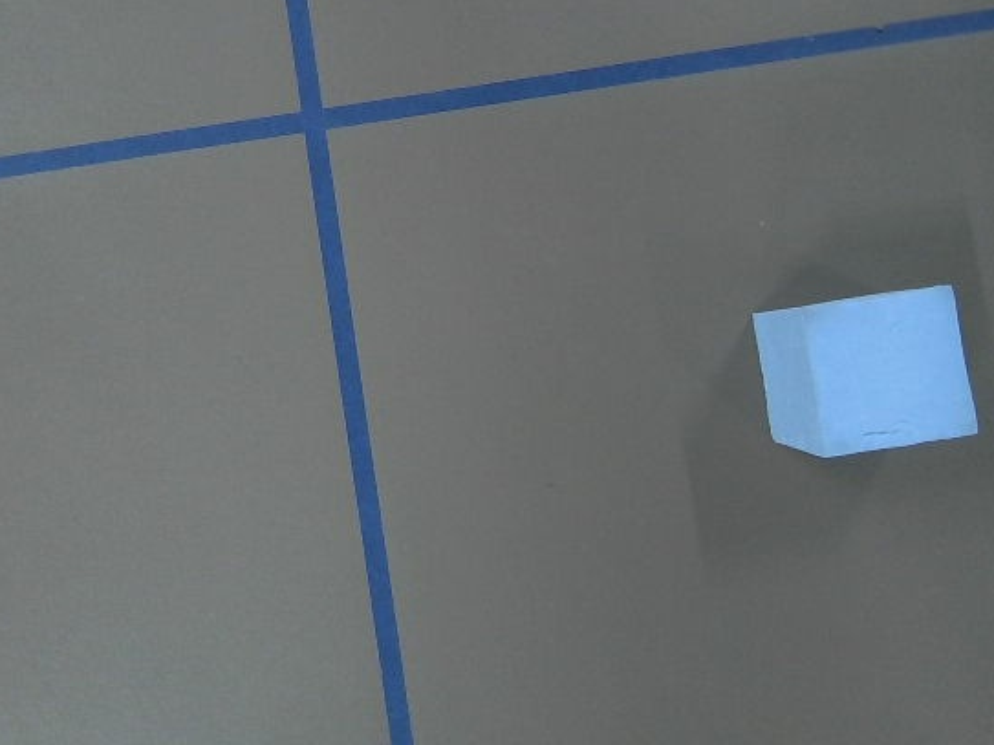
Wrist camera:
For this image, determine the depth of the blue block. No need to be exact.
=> 33cm
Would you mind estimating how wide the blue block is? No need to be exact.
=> 8cm
